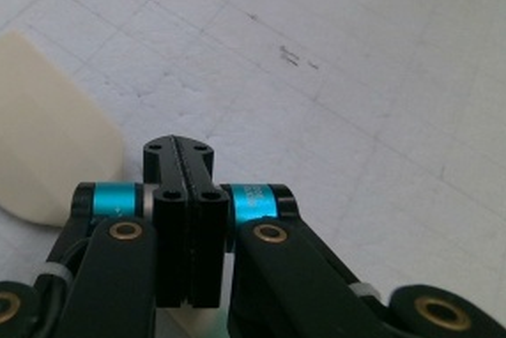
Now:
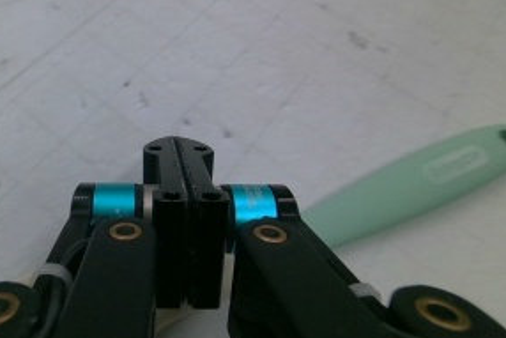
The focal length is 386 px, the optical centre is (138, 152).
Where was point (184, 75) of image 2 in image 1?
[98, 105]
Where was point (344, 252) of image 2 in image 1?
hidden
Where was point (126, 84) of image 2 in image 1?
[29, 119]
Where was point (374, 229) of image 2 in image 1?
hidden
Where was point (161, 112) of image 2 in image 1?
[70, 153]
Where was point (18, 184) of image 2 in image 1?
out of view
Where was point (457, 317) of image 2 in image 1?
on the gripper
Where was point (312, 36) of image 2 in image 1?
[240, 52]
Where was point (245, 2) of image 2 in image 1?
[168, 14]
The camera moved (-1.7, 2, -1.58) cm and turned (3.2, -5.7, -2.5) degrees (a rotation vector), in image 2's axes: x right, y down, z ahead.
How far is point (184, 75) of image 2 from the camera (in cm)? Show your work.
Same point in image 1: (98, 105)
Lens distortion: small
With the camera's turn undone = (98, 105) rotated by (-3.2, 5.7, 2.5) degrees = (138, 126)
Parallax in y = 126 − 75 = 51 px
Pixels from centre = 126 − 152 = -26 px
Depth = (focal length × move down − pixels from centre × move ahead) / parallax = (386 × 2 − (-26) × (-1.58)) / 51 = (772 − 41.08) / 51 = 730.92 / 51 = 14.3 cm
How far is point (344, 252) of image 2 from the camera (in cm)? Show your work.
Same point in image 1: hidden, so can't triangulate
Estimated depth ≈ 11.4 cm
